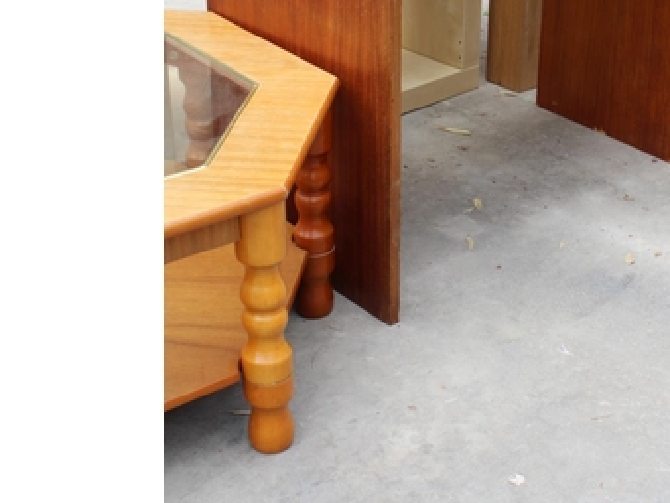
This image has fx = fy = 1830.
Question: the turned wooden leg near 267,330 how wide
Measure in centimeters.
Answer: About 6 cm.

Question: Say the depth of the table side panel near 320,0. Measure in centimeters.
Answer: About 293 cm.

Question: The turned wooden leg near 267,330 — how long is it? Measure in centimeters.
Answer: About 35 cm.

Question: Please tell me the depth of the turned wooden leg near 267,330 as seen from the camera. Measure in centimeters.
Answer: About 262 cm.

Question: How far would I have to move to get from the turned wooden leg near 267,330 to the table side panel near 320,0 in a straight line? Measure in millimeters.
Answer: About 588 mm.

